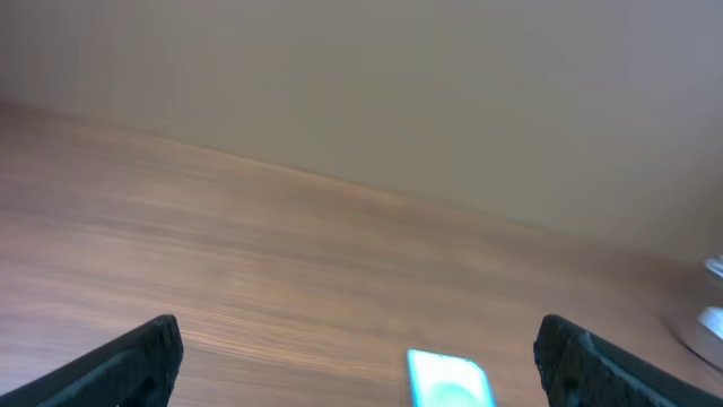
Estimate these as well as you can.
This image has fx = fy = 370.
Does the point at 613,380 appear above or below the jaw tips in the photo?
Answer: below
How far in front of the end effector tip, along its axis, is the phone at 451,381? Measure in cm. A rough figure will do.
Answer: 15
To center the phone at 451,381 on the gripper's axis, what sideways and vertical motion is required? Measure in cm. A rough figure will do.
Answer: 8 to the right, 21 down
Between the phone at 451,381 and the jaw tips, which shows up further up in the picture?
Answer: the jaw tips
